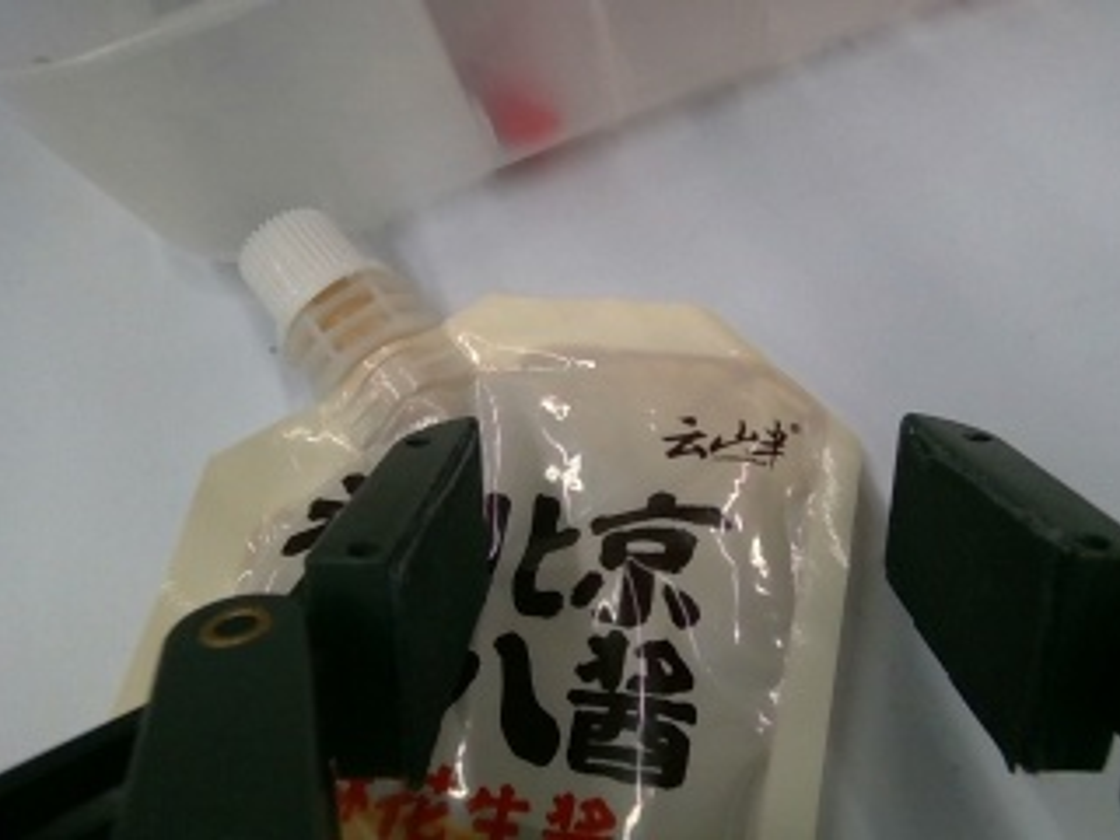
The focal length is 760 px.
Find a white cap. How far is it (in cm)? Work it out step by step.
Pixel: (299, 253)
Edge pixels: (257, 293), (340, 234)
Span in the image = sqrt((340 - 257)^2 + (293 - 234)^2) = 102 px
Physical span: about 1.6 cm
Distance from the camera = focal length * physical span / span in the image = 760 * 1.6 / 102 = 11.9 cm
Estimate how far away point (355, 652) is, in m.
0.063
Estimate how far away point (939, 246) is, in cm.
12.7
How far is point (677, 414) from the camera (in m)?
0.105
